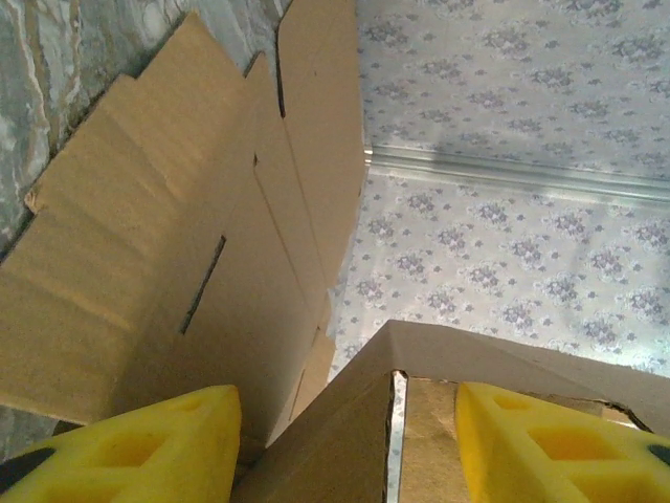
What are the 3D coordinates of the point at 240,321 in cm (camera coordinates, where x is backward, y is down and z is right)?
(-27.3, 4.6, -6.6)

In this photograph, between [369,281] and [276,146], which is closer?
[276,146]

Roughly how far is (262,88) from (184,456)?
225mm

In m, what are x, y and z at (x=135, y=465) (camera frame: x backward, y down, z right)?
(-0.070, 0.037, -0.035)

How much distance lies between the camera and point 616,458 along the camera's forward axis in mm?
60

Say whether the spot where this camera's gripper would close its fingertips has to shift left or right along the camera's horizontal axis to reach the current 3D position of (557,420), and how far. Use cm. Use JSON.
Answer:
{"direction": "right", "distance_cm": 3.6}

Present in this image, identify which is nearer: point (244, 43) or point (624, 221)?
point (244, 43)

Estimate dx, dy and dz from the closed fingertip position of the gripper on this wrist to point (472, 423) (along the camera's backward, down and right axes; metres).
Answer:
(0.011, -0.001, 0.025)

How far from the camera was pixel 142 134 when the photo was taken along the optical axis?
0.153m

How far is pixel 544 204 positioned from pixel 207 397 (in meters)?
0.761

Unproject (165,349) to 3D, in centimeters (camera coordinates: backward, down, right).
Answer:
(-19.2, 4.6, -8.2)

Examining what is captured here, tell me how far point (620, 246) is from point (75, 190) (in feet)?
2.604

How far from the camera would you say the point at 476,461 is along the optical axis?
0.079 metres

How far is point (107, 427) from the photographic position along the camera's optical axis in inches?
2.78

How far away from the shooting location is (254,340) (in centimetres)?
30.4

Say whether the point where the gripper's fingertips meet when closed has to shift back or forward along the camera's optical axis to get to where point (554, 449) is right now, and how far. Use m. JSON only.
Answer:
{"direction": "back", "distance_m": 0.022}

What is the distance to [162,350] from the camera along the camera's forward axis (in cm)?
18.8

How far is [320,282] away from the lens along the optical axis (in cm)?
48.0

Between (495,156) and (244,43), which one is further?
(495,156)

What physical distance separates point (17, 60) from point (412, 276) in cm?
67.7

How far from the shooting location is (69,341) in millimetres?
129

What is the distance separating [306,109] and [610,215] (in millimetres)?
621

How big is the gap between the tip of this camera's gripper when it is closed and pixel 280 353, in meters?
0.290

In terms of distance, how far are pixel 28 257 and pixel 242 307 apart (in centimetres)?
16.2

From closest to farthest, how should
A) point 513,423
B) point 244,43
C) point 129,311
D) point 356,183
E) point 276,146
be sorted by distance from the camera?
point 513,423 < point 129,311 < point 244,43 < point 276,146 < point 356,183

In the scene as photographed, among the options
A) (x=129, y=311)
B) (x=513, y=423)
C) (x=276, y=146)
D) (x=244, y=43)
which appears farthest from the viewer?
(x=276, y=146)

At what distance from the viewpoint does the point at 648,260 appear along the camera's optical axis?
26.75 inches
